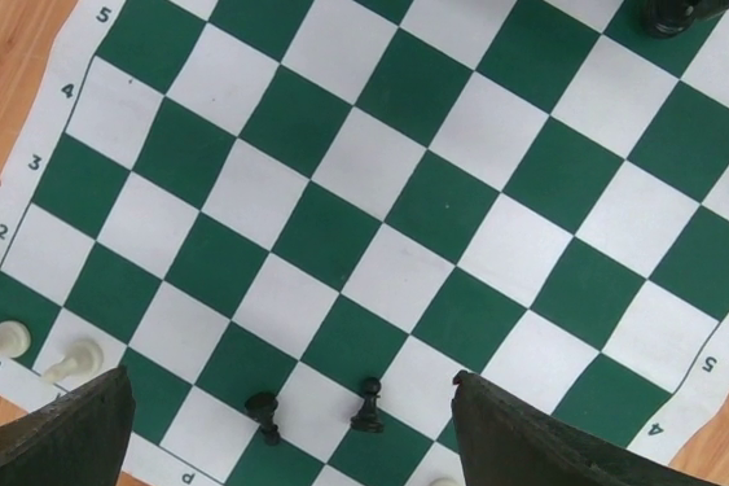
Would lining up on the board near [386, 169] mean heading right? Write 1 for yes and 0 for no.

1

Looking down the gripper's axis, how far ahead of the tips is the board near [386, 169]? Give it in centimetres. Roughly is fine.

About 12 centimetres

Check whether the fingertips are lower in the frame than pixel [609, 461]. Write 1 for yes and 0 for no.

0

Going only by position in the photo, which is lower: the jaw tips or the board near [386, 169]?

The jaw tips

